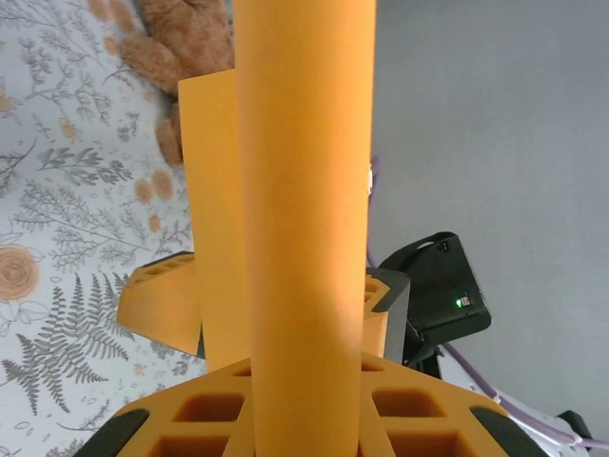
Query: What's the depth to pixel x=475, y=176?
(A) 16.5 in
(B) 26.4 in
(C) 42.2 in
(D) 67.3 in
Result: (B)
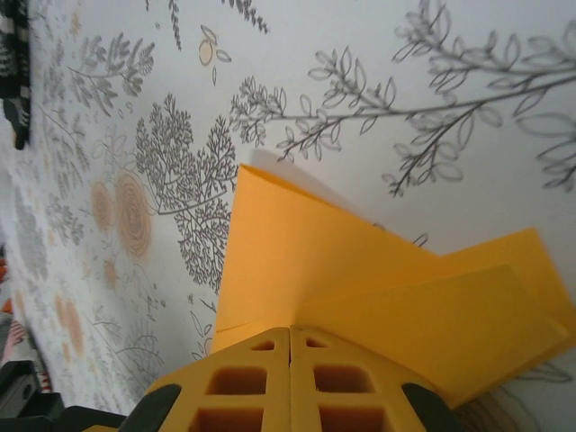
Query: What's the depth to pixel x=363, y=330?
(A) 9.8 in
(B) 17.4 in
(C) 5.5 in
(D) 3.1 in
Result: (D)
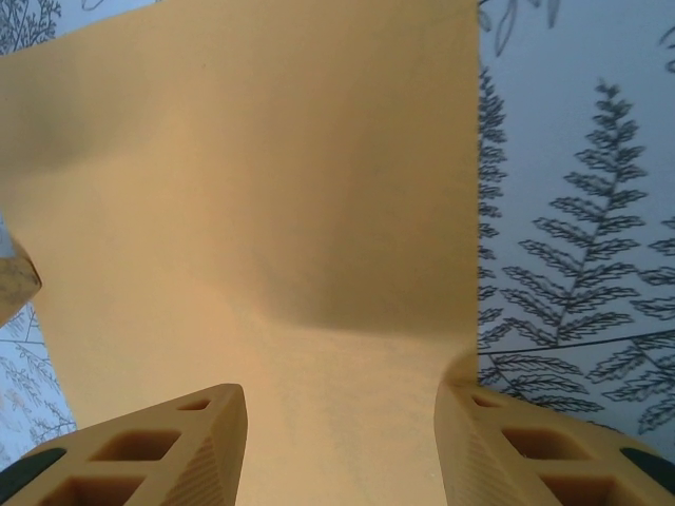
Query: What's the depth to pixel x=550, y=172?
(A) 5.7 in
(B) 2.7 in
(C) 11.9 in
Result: (B)
